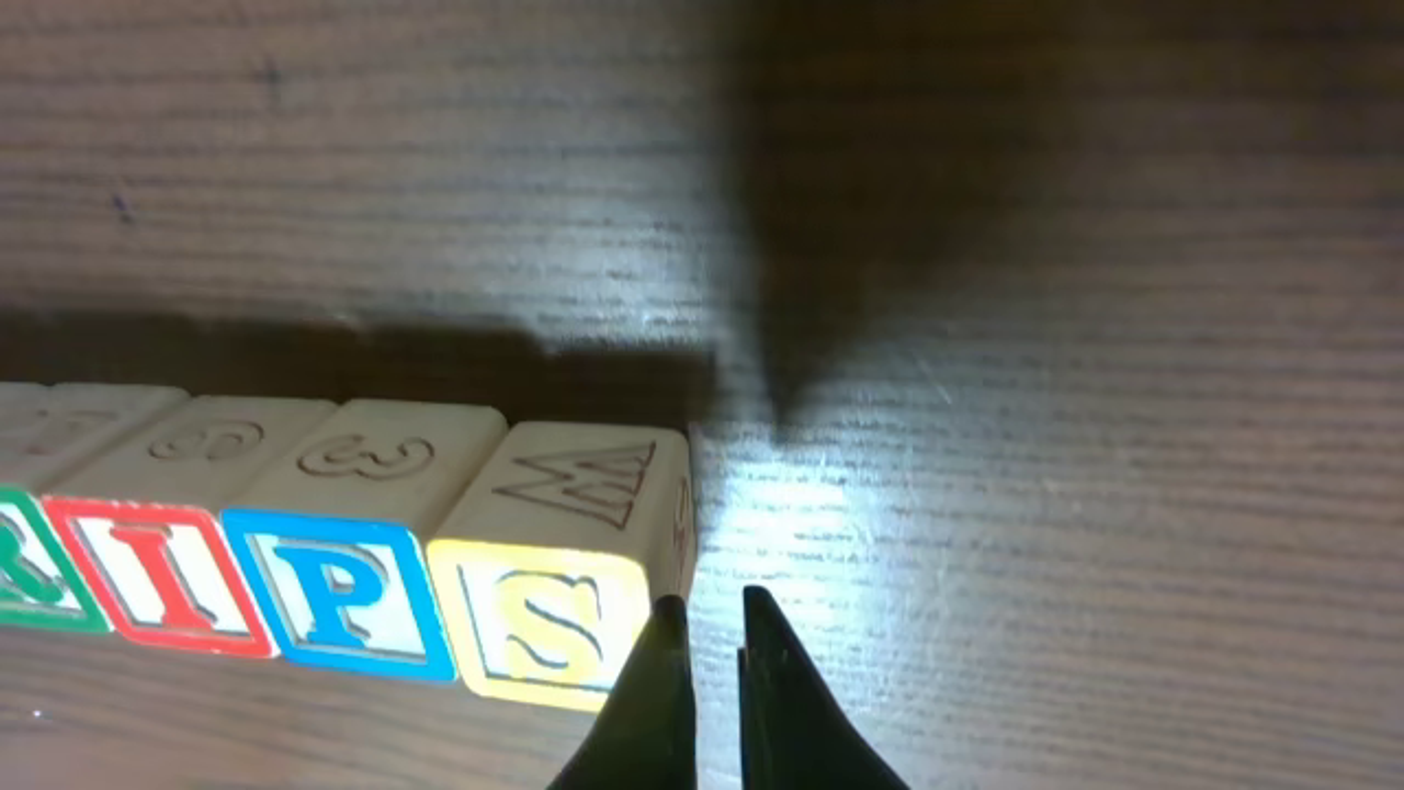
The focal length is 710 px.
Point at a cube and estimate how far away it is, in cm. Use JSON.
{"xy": [562, 545], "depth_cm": 8.9}
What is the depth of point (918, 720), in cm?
13.4
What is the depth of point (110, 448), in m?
0.11
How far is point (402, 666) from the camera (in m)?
0.10
